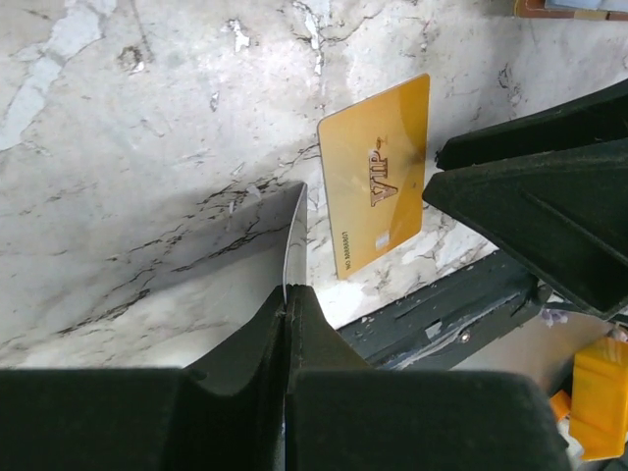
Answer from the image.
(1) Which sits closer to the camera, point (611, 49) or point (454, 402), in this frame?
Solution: Point (454, 402).
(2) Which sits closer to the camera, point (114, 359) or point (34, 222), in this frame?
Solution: Point (34, 222).
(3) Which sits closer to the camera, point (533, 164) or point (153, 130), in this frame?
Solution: Point (153, 130).
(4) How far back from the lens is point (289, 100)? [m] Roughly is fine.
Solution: 0.14 metres.
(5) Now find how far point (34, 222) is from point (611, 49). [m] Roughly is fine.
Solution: 0.29 metres.
